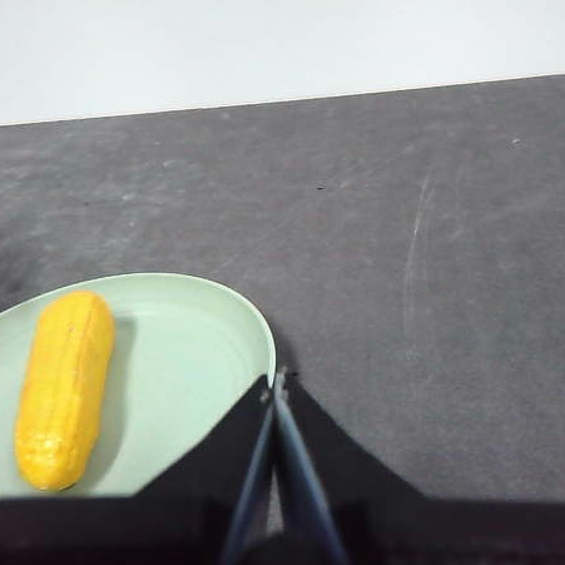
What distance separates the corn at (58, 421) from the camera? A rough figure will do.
Around 26 centimetres.
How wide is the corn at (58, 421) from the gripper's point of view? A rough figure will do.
It measures about 4 centimetres.
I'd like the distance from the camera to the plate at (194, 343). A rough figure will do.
Depth: 34 centimetres.
